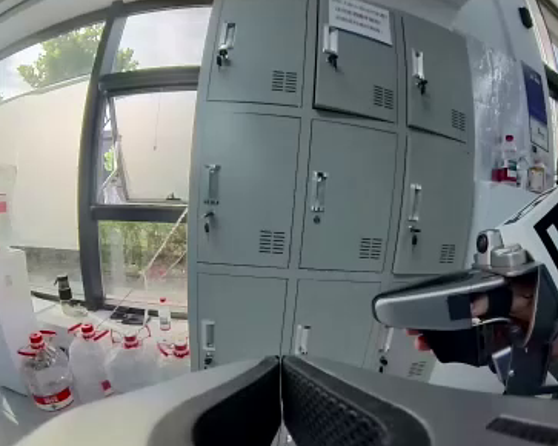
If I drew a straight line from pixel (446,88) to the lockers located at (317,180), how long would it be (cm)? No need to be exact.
Roughly 56 cm in a straight line.
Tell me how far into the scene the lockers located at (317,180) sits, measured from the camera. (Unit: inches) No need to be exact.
25 in, roughly.
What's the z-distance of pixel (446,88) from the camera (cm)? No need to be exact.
Pixel (446,88) sits about 62 cm away.
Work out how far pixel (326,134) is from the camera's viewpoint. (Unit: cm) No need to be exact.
Somewhere near 62 cm.
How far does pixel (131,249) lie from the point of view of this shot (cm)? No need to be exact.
That's 138 cm.
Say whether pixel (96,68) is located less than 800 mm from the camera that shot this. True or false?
false
